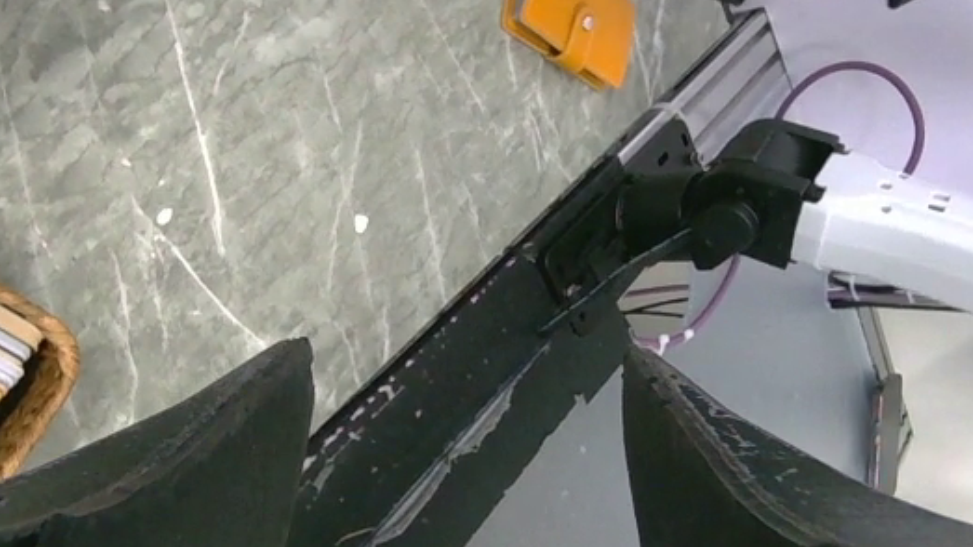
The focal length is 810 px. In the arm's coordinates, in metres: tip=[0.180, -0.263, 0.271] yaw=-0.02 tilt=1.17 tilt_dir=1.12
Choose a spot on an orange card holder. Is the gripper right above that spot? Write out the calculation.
Orange card holder: at (568, 13)
Where the gripper would land: (56, 350)
Gap right in the picture: about 0.288 m
Gap up in the picture: about 0.224 m
Picture right, in the arm's axes = (cos(yaw), sin(yaw)) = (cos(-0.02), sin(-0.02)) = (1.000, -0.020)
Picture up, in the arm's axes = (-sin(yaw), cos(yaw)) = (0.020, 1.000)
Move = gap right * picture right + gap up * picture up = 0.288 * (1.000, -0.020) + 0.224 * (0.020, 1.000) = (0.292, 0.218) m
New position = tip + move = (0.180, -0.263) + (0.292, 0.218) = (0.472, -0.045) m
Length of the move = sqrt(0.292^2 + 0.218^2) = 0.364 m
Lined up (within 0.02 m)? 0.364 >= 0.02, so no
